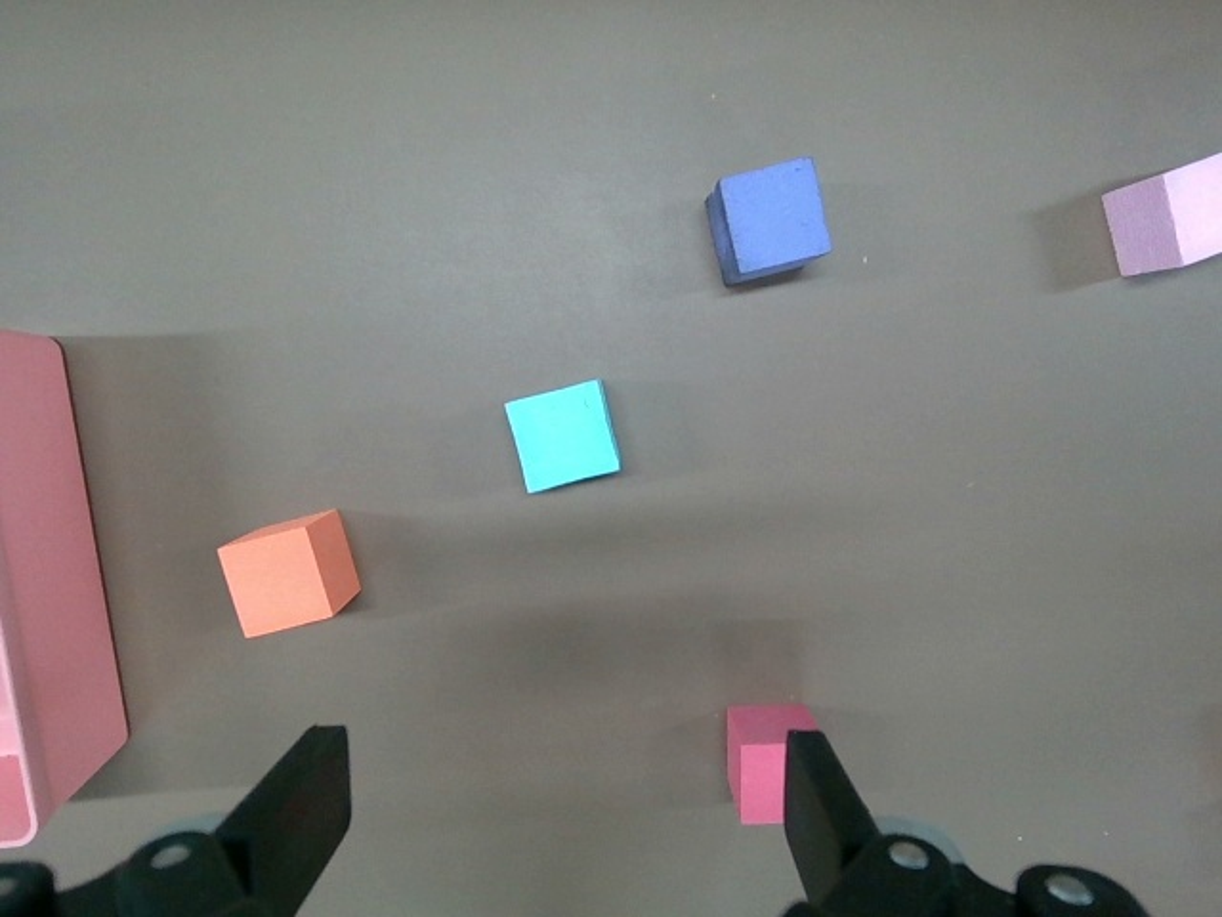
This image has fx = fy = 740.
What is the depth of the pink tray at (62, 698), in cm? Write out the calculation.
Actual size: about 29.4 cm
Opposite edges: (63, 362), (63, 801)
Apparent size = 801 - 362 = 439 px
Depth = focal length * actual size / apparent size = 740 * 29.4 / 439 = 49.6 cm
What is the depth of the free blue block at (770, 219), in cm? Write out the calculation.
Actual size: about 6.9 cm
Opposite edges: (713, 234), (821, 207)
Apparent size = sqrt((821 - 713)^2 + (234 - 207)^2) = 111 px
Depth = focal length * actual size / apparent size = 740 * 6.9 / 111 = 46.0 cm
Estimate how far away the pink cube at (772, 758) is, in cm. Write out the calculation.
Actual size: about 7.9 cm
Opposite edges: (772, 705), (772, 822)
Apparent size = 822 - 705 = 117 px
Depth = focal length * actual size / apparent size = 740 * 7.9 / 117 = 50.0 cm
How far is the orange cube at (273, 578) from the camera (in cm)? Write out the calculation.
Actual size: about 7.9 cm
Opposite edges: (230, 591), (350, 557)
Apparent size = sqrt((350 - 230)^2 + (591 - 557)^2) = 125 px
Depth = focal length * actual size / apparent size = 740 * 7.9 / 125 = 46.8 cm
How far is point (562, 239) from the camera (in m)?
0.51
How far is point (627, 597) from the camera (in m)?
0.55
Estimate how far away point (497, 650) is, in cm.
54.9
